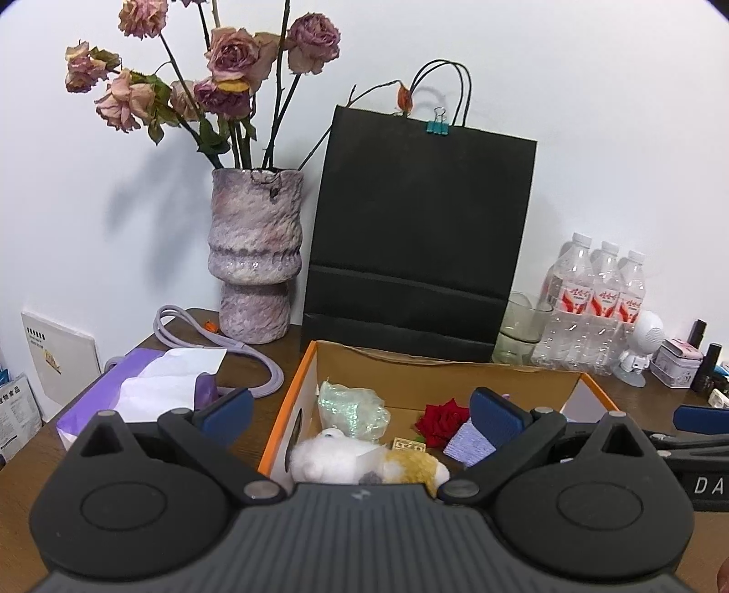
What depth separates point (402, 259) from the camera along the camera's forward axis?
1.336ft

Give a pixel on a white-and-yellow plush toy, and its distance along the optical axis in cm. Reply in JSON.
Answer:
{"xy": [365, 465], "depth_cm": 22.4}

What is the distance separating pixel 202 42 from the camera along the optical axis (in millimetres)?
404

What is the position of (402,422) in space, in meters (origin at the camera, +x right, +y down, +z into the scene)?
(0.043, 0.124, 0.352)

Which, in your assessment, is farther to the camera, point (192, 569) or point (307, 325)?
point (307, 325)

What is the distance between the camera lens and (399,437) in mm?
329

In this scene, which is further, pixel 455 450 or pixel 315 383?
pixel 315 383

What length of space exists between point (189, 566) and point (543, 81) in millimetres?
608

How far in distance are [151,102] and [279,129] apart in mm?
219

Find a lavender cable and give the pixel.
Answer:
(269, 365)

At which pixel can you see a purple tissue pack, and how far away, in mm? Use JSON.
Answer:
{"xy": [151, 392], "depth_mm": 220}

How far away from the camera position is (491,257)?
1.266 feet

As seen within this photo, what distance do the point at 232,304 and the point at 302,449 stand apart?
0.27 metres

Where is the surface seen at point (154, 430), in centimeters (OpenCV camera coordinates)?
(-6.1, 3.6, 8.2)

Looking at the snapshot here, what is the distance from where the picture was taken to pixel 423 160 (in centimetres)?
37.3

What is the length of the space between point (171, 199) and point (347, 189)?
354mm

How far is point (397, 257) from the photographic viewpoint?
40.7 centimetres

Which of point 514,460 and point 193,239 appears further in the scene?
point 193,239

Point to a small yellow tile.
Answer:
(409, 445)

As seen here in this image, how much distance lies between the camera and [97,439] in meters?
0.07

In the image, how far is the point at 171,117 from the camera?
1.023 ft
